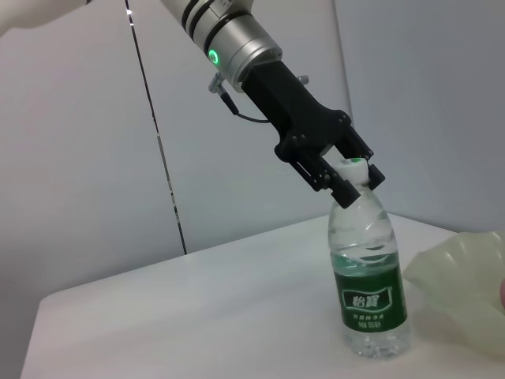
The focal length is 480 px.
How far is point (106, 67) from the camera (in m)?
0.777
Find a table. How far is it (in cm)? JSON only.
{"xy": [197, 315], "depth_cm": 59.3}
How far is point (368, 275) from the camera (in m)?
0.418
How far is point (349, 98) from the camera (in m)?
0.898
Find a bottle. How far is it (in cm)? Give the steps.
Pixel: (368, 268)
Endpoints: (350, 159), (379, 357)
Apparent size = sqrt((379 - 350)^2 + (357 - 159)^2) = 200 px
Real size ≈ 18.2 cm
Depth = focal length * real size / apparent size = 480 * 18.2 / 200 = 43.7 cm
